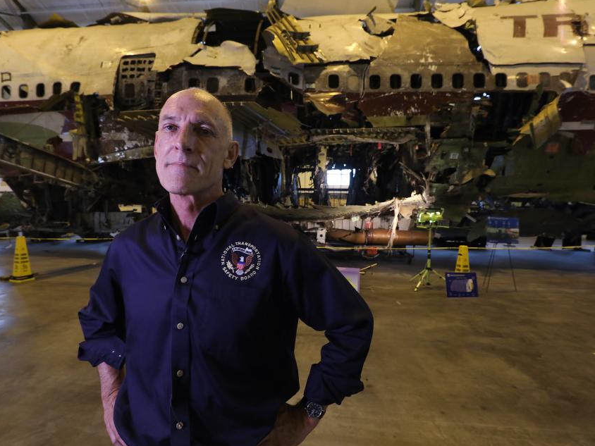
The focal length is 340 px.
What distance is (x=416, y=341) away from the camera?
13.0 feet

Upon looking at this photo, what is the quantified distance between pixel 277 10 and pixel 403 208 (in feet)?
19.5

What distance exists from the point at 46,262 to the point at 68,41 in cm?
637

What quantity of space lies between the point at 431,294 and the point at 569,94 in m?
6.06

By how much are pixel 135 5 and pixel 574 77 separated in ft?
66.6

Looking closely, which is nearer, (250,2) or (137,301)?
(137,301)

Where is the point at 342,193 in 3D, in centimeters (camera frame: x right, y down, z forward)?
(263, -175, 2000)

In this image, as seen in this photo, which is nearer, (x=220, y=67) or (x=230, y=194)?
(x=230, y=194)

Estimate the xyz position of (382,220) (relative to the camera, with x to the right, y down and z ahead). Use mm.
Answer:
(2146, -55, 8587)

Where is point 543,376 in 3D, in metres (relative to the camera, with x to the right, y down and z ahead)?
(2.30, 1.44, 3.21)

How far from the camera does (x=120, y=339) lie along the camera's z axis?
1.47 m

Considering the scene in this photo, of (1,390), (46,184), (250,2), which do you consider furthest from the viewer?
(250,2)

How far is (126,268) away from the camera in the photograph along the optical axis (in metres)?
1.33

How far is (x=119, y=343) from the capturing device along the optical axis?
1438 mm

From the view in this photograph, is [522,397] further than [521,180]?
No

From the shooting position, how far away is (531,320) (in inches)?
185

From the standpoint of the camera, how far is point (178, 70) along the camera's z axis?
8673 mm

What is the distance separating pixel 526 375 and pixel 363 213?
5.51 meters

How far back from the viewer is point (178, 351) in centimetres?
116

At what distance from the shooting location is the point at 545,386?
120 inches

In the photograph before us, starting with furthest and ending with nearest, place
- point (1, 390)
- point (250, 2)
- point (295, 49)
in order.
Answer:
point (250, 2)
point (295, 49)
point (1, 390)

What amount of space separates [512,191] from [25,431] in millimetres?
9899

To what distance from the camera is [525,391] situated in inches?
116
